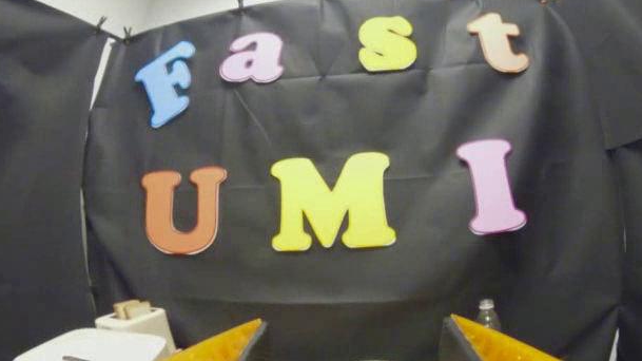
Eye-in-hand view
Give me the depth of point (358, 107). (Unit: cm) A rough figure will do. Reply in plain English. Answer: It's about 102 cm away.
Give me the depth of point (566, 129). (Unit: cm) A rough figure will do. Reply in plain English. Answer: It's about 85 cm away.
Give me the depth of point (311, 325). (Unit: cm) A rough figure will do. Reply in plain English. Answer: It's about 89 cm away.
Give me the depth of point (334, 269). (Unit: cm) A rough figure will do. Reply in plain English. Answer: It's about 93 cm away.
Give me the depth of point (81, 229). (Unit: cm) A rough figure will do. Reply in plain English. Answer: It's about 103 cm away.
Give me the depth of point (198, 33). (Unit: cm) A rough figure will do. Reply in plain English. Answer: It's about 122 cm away.
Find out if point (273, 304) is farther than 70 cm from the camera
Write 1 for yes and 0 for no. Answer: 1
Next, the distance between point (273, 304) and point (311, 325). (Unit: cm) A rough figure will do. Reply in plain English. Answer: That's roughly 13 cm.
